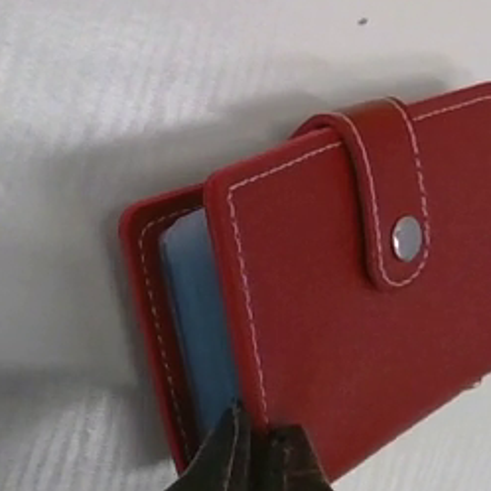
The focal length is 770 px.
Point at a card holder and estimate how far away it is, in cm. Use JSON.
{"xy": [365, 253], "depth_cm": 15.8}
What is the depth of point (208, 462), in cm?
11.8
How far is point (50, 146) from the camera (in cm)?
14.3
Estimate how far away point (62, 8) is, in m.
0.138
